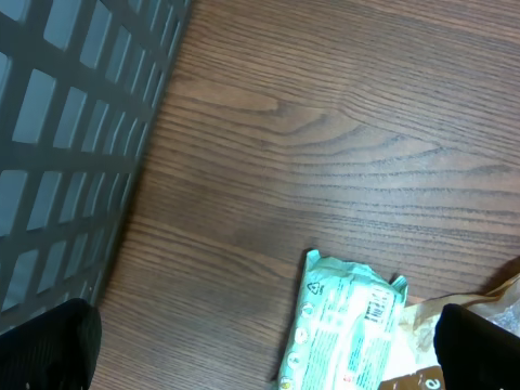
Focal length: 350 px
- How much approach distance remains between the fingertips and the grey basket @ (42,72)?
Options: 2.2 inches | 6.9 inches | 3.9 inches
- 2.2 inches
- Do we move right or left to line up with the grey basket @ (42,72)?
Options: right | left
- left
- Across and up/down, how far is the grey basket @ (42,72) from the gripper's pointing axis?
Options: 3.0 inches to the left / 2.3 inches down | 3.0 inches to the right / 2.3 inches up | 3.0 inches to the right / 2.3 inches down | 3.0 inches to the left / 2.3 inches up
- 3.0 inches to the left / 2.3 inches up
